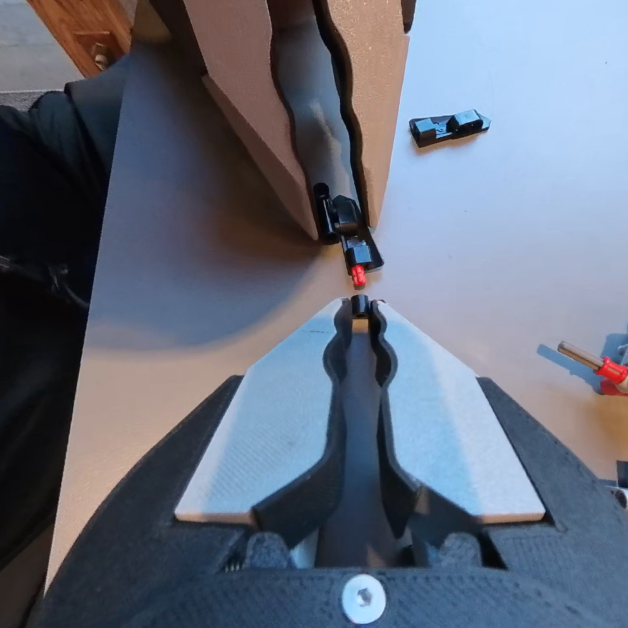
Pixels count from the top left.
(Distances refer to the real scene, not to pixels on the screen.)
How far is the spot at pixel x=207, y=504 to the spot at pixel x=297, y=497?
0.015m
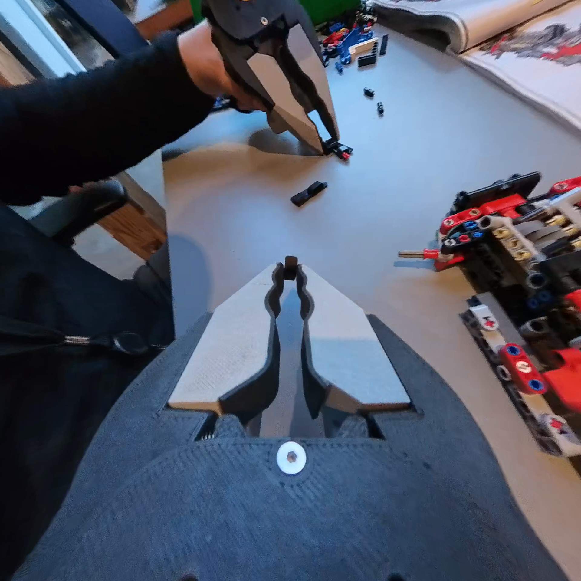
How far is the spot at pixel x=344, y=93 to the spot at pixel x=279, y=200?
0.187m
